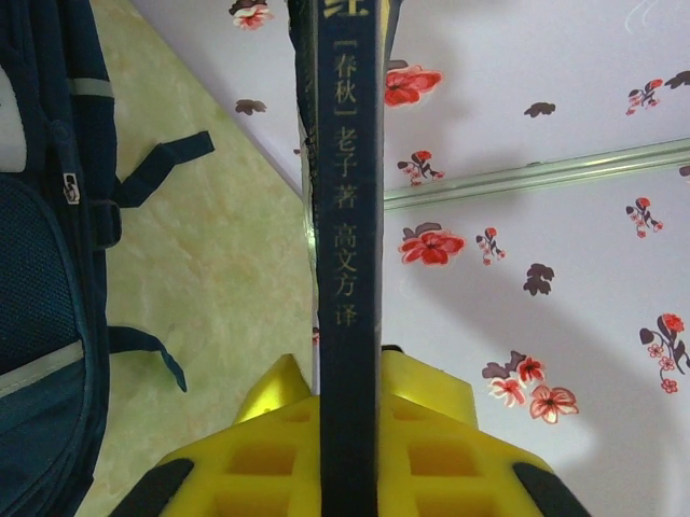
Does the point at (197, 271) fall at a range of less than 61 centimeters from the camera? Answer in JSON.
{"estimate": true}
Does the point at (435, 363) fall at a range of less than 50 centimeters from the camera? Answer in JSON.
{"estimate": false}
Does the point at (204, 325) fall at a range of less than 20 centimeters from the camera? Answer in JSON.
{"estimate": false}
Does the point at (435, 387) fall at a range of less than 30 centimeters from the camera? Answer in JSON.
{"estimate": true}
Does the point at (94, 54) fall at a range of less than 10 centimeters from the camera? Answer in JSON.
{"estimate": false}
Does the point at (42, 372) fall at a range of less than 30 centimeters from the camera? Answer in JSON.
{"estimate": true}
